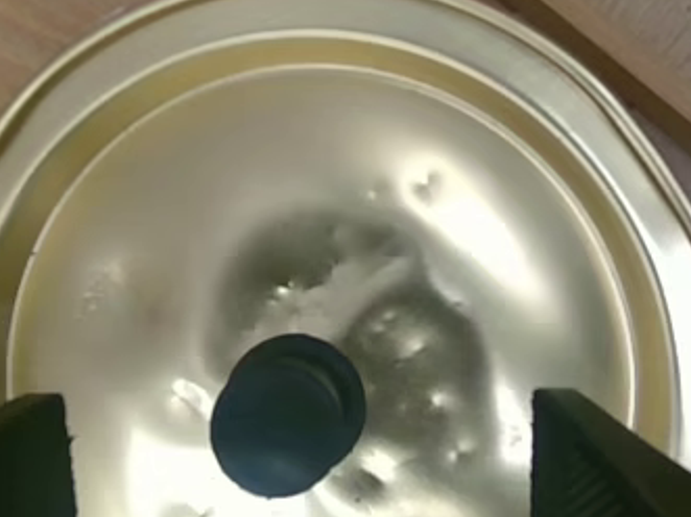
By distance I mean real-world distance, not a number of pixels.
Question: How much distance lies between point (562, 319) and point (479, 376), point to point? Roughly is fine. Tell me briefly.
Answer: That's roughly 2 centimeters.

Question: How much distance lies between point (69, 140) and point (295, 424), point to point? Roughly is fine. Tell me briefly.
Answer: That's roughly 8 centimeters.

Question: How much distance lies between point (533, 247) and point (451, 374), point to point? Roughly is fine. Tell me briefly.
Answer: That's roughly 3 centimeters.

